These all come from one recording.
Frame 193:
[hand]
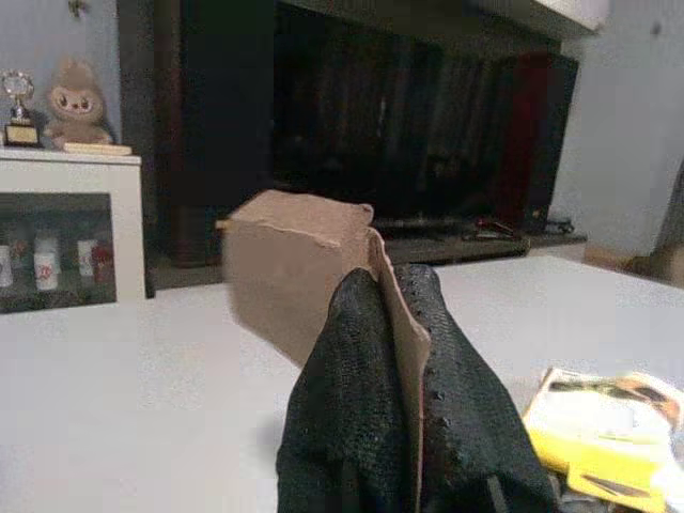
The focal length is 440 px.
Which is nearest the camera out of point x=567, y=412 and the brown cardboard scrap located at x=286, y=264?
the brown cardboard scrap located at x=286, y=264
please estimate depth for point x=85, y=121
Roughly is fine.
approx. 1.12 meters
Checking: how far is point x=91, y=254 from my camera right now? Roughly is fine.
approx. 0.95 meters
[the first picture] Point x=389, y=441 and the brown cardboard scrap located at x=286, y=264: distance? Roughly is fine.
approx. 0.08 meters
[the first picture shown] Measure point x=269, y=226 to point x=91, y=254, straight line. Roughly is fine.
approx. 0.97 meters
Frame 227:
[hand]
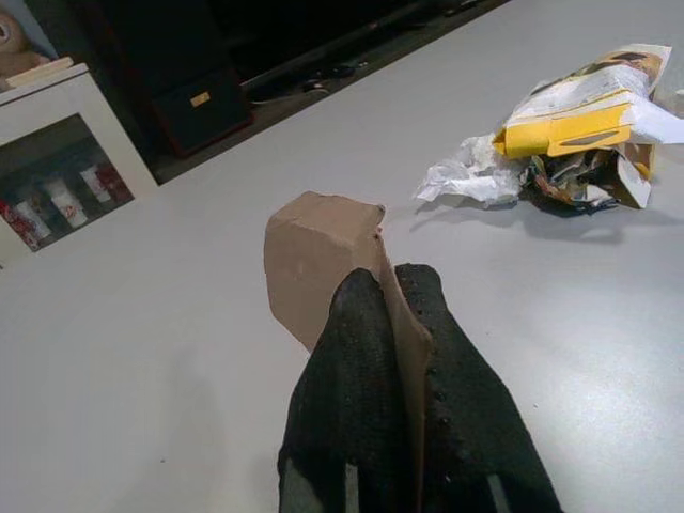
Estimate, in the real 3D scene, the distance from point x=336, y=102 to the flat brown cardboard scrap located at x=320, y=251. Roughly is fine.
approx. 0.59 meters
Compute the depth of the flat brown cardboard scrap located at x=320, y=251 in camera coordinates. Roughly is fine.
approx. 0.13 meters
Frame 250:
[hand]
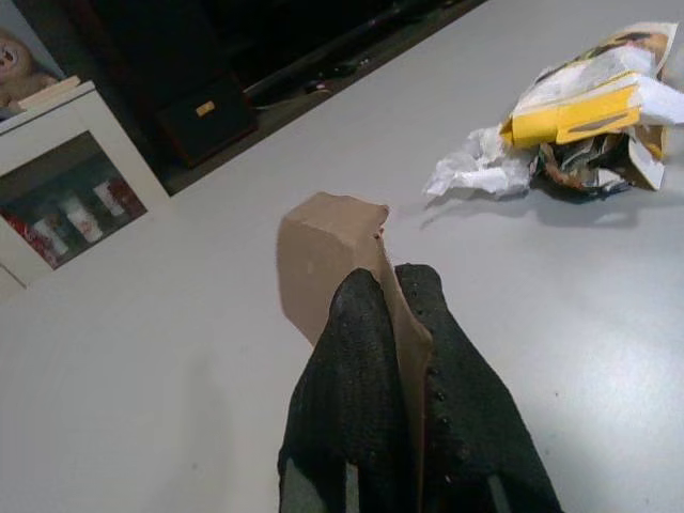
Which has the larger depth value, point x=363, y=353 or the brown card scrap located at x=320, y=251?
the brown card scrap located at x=320, y=251
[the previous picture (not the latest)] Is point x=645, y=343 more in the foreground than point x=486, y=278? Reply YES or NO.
YES
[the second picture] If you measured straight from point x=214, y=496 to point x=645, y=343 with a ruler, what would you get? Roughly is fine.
approx. 0.20 meters
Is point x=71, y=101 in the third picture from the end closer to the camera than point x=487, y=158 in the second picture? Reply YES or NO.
NO
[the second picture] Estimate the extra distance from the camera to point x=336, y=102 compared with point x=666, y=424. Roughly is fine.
approx. 0.51 meters
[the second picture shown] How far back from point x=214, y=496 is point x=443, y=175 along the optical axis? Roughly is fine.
approx. 0.12 meters
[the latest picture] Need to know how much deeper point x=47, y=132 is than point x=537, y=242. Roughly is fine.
approx. 0.61 meters
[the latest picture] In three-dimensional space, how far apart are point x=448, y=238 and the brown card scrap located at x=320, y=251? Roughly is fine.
approx. 0.18 meters
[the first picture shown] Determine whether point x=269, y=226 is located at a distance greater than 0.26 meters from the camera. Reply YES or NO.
NO
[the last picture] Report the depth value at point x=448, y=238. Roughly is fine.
approx. 0.30 meters
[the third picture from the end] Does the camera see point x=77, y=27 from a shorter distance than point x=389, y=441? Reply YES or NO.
NO
